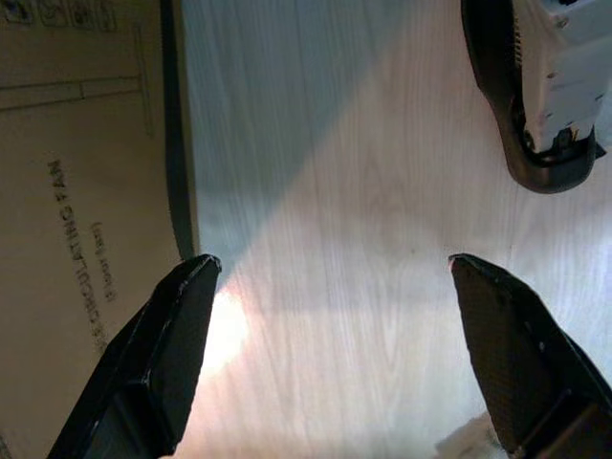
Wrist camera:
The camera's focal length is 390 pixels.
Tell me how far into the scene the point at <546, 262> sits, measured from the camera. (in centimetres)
41.5
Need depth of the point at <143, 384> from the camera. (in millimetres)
65
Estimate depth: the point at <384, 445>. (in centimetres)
57.6
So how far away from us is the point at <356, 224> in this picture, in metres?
0.418
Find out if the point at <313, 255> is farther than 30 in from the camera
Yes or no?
no
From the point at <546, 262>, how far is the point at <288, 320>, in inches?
11.9
